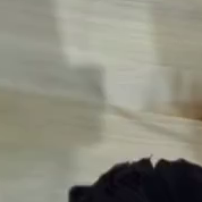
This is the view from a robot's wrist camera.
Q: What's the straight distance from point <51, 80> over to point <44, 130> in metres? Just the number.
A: 0.049
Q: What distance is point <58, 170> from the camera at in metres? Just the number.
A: 0.402
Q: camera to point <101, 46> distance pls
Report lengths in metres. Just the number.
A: 0.389
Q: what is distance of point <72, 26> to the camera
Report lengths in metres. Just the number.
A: 0.376
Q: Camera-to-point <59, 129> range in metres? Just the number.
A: 0.393
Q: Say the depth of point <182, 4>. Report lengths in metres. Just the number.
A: 0.404
